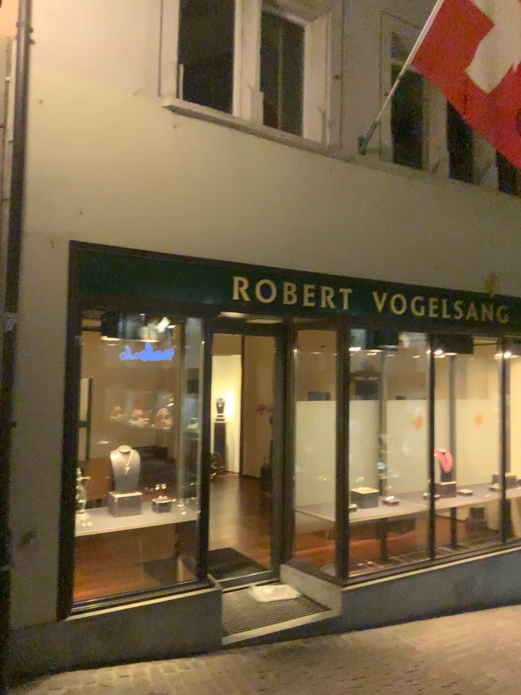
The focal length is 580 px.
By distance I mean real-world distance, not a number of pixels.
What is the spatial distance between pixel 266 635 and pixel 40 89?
14.0ft

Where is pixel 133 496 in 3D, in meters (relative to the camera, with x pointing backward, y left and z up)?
(-4.55, 1.00, -1.24)

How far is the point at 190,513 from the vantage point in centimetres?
447

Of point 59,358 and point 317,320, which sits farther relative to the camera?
point 317,320

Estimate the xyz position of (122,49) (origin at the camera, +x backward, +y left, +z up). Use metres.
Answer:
(-4.05, 0.96, 2.04)

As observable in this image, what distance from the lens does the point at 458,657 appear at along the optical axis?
14.9ft

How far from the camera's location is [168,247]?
422 centimetres

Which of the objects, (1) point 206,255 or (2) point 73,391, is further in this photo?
(1) point 206,255

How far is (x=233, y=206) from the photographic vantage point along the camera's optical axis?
14.8ft

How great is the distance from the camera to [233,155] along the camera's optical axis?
4.52 m

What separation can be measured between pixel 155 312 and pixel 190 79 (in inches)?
70.2

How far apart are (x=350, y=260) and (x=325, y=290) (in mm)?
363

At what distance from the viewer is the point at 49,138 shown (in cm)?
376

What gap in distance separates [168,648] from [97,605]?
2.04 feet

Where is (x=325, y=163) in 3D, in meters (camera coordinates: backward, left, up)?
(-4.98, -0.57, 1.53)

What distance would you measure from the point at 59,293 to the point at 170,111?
1.59 meters

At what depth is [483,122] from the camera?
4.15 meters

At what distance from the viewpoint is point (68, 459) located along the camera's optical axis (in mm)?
3768

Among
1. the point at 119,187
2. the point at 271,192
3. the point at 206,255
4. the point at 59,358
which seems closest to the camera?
the point at 59,358

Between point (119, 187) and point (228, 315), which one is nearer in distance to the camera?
point (119, 187)

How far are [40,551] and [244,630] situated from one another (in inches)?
70.0

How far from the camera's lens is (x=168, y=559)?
4309mm

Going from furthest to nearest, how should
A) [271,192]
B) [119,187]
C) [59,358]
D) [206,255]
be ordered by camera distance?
[271,192] → [206,255] → [119,187] → [59,358]
